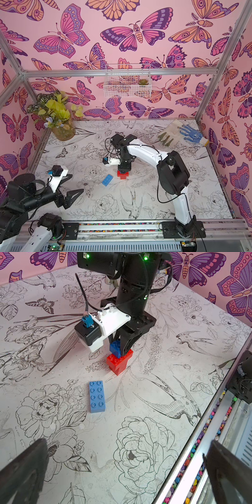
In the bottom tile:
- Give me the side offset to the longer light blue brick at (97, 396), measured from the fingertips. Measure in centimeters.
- Left 6.8 centimeters
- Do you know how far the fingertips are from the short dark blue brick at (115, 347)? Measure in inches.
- 11.1 inches
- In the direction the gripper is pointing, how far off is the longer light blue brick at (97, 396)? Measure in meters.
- 0.219 meters
